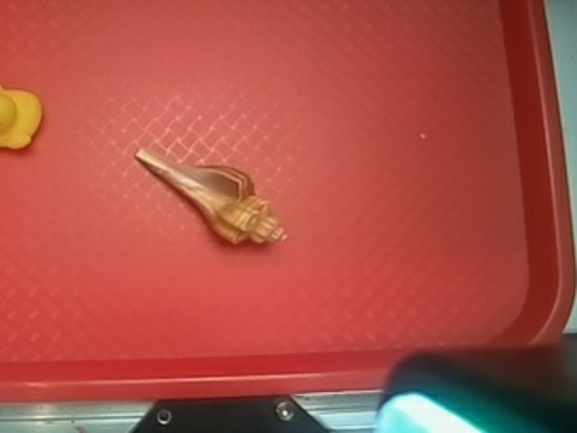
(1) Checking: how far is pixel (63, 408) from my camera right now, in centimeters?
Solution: 26.9cm
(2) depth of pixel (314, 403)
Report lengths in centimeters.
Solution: 29.4cm
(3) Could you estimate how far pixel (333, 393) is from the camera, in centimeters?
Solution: 29.1cm
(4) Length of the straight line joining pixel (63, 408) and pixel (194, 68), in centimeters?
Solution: 19.4cm
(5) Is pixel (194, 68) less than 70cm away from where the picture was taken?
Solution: yes
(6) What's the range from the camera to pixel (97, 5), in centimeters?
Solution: 29.8cm
